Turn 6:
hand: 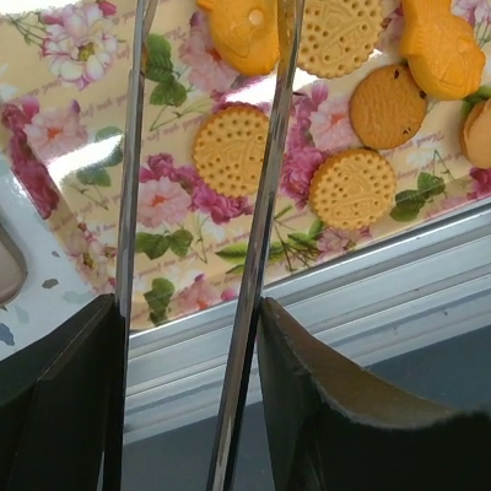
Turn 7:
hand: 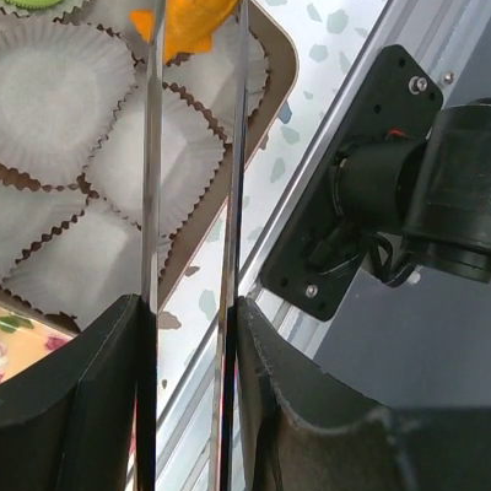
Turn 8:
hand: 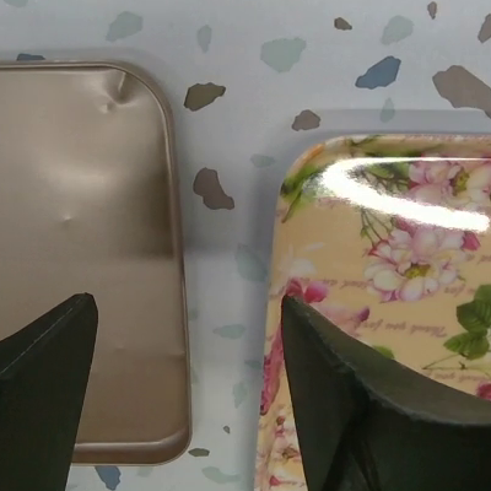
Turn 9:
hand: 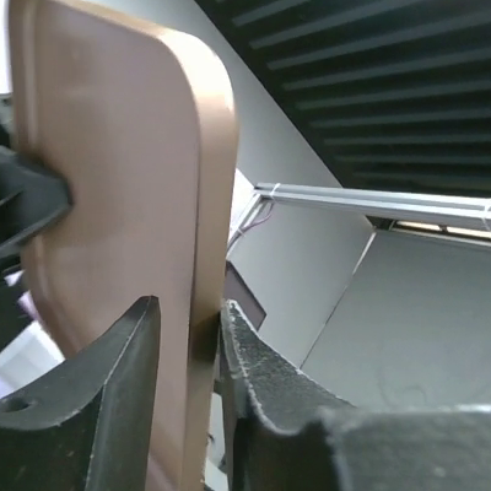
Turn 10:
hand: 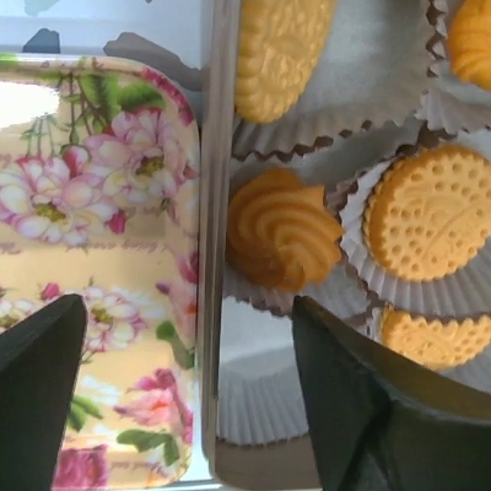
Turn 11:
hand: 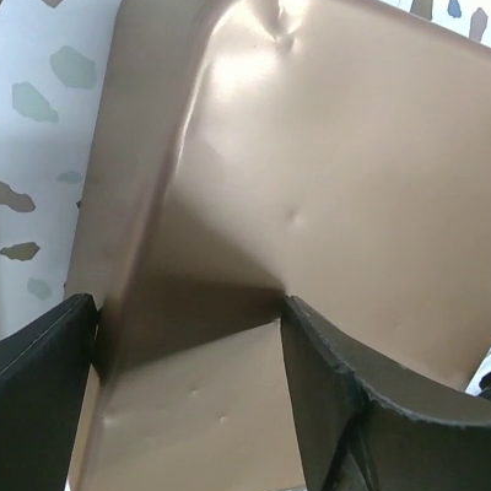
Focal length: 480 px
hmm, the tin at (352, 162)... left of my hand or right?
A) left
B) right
B)
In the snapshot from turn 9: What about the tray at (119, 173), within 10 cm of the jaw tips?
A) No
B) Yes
B)
